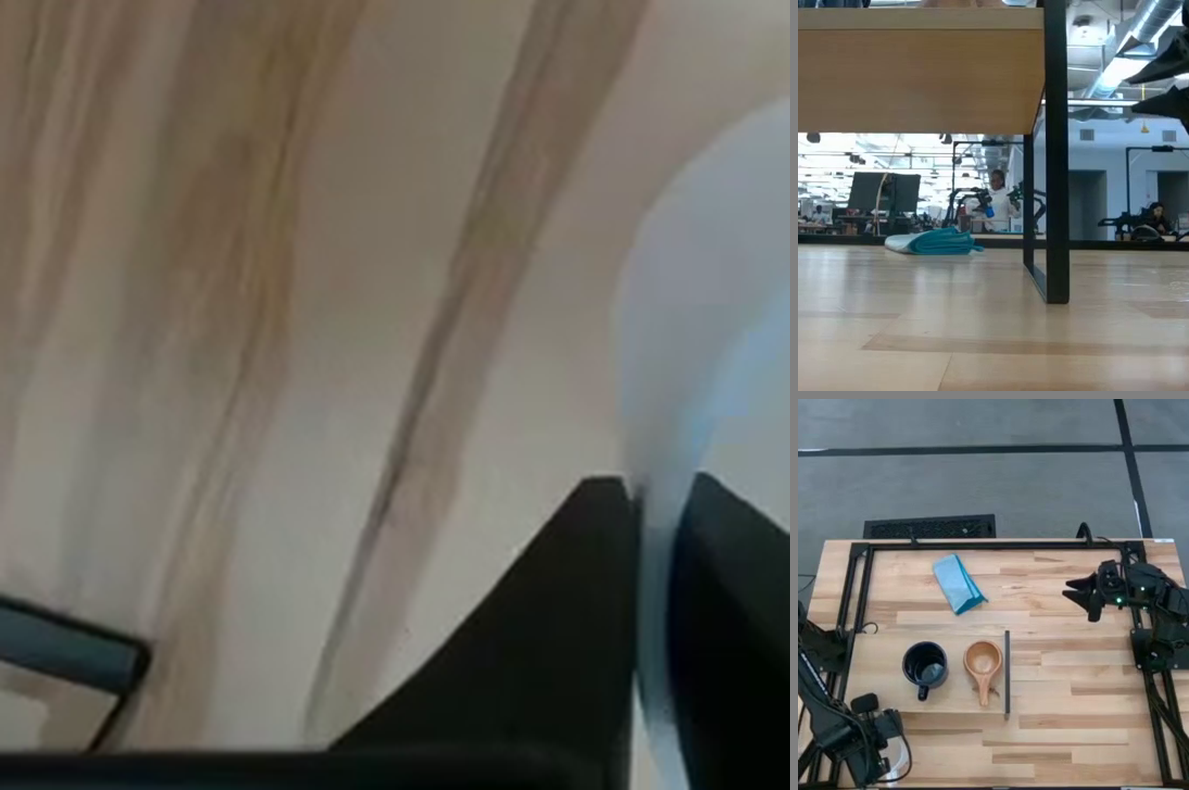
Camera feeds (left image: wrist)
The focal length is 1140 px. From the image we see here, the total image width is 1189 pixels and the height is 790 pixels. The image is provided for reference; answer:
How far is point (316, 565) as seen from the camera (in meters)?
0.200

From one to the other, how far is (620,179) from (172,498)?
9.2 cm

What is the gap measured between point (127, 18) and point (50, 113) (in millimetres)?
19

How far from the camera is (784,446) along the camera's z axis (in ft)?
0.451

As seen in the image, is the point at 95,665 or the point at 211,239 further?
the point at 95,665

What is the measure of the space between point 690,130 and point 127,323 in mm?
96

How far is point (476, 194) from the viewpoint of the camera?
17.9 cm

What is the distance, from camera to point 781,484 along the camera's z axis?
0.138 meters

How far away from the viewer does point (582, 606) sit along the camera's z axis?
0.250 ft

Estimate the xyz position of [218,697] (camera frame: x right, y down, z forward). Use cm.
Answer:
(-3.0, 5.3, 20.9)

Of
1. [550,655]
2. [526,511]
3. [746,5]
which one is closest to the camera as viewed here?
[550,655]

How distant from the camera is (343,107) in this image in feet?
0.581

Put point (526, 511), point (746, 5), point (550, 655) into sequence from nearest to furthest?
point (550, 655)
point (746, 5)
point (526, 511)

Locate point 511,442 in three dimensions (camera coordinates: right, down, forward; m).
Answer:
(0.020, 0.008, 0.190)

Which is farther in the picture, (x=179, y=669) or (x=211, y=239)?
(x=179, y=669)

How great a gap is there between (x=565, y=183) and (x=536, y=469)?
0.159 ft

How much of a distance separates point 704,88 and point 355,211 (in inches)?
2.31

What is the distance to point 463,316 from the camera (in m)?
0.185

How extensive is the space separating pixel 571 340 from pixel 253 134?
2.38 inches

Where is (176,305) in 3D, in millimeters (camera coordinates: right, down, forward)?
(-35, -15, 189)

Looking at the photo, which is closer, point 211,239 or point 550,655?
point 550,655

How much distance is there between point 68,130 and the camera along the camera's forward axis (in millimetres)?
182

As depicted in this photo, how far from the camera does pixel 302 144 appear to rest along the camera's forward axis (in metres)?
0.179
